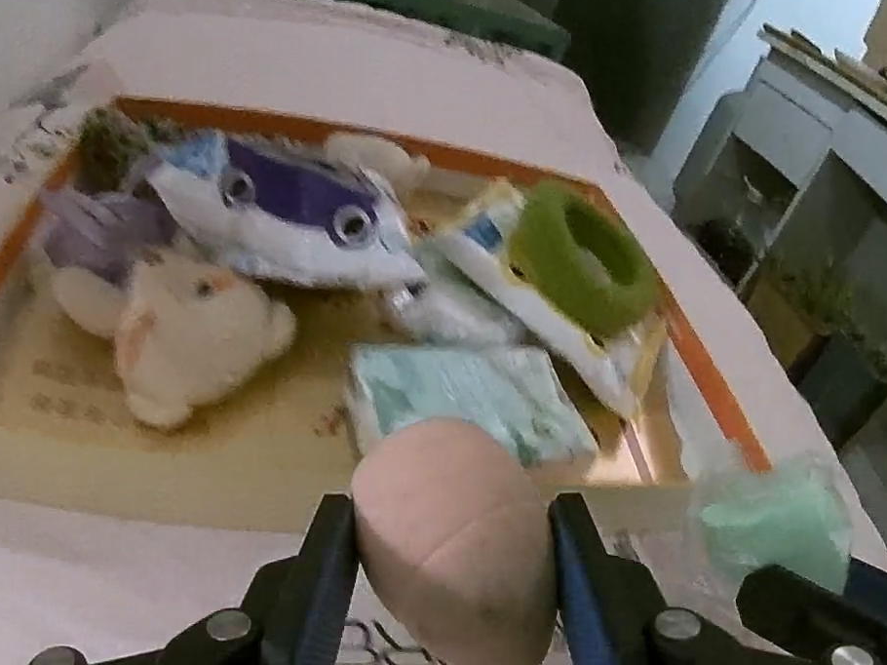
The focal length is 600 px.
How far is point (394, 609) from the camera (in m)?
0.11
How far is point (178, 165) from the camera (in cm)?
16.5
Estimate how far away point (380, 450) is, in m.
0.12
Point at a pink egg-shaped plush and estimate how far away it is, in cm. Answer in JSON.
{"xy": [453, 521], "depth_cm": 10.3}
